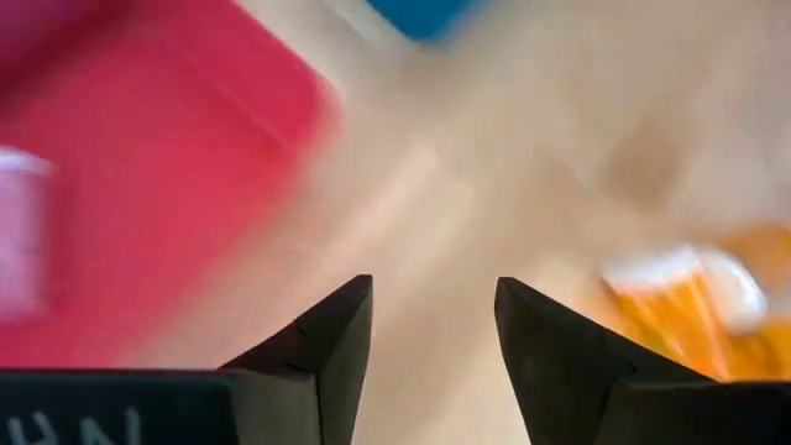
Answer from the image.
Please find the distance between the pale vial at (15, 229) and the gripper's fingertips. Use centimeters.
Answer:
16.3 cm
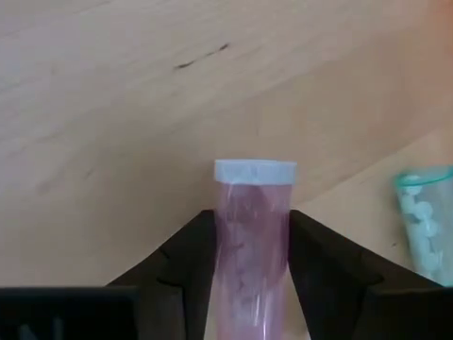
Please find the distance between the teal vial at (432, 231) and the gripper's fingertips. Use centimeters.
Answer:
8.1 cm
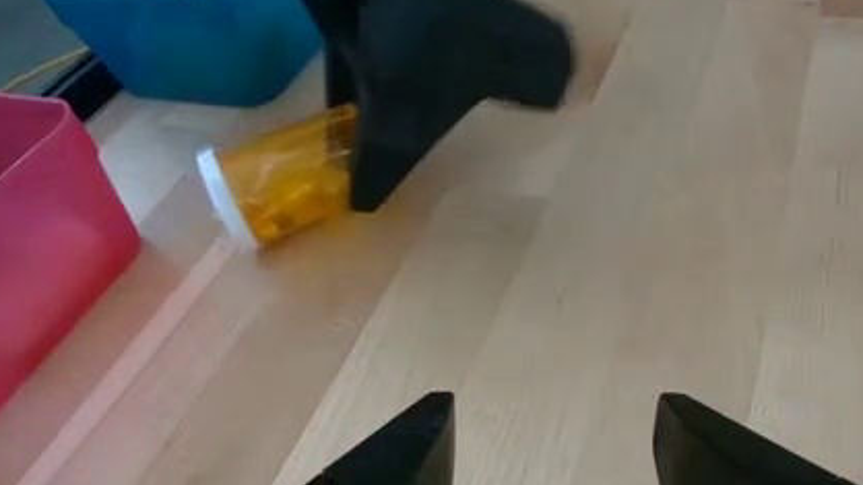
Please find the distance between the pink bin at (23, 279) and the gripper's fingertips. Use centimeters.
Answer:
24.6 cm
